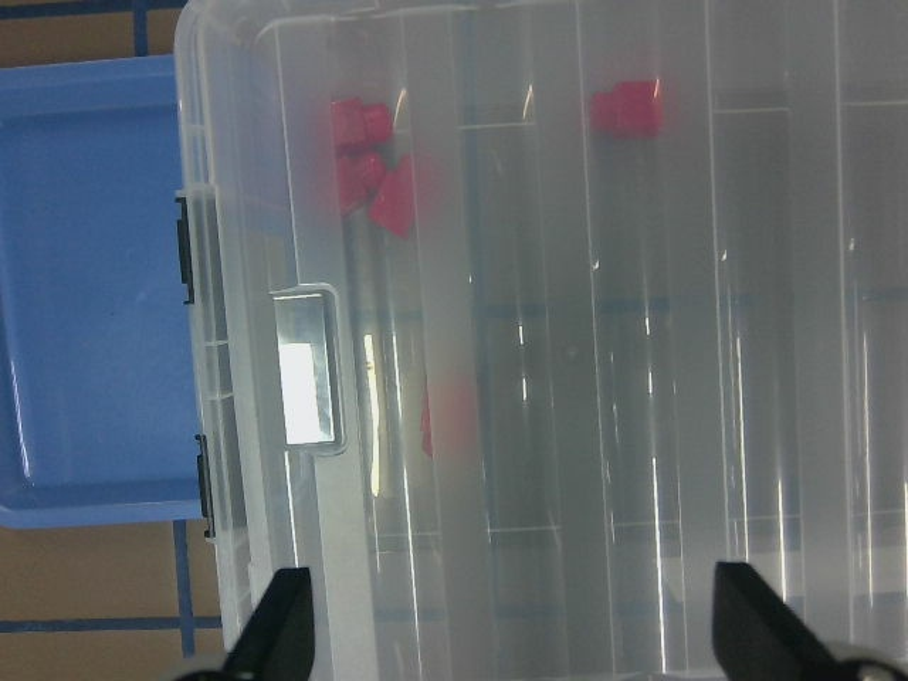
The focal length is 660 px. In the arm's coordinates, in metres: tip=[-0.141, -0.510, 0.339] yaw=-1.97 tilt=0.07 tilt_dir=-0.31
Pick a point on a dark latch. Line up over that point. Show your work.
Dark latch: at (185, 248)
Going straight down, the gripper lands at: (481, 401)
Offset right in the image ≈ -0.136 m
Offset up in the image ≈ 0.097 m
Image right, in the arm's axes = (cos(yaw), sin(yaw)) = (cos(-1.97), sin(-1.97)) = (-0.389, -0.921)
Image up, in the arm's axes = (-sin(yaw), cos(yaw)) = (0.921, -0.389)
Move = offset right · image right + offset up · image up = -0.136 · (-0.389, -0.921) + 0.097 · (0.921, -0.389) = (0.142, 0.088) m
New position = tip + move = (-0.141, -0.510) + (0.142, 0.088) = (0.001, -0.422) m
Length of the move = √(0.142² + 0.088²) = 0.167 m
Lined up already (within 0.02 m)? 0.167 ≥ 0.02, so no
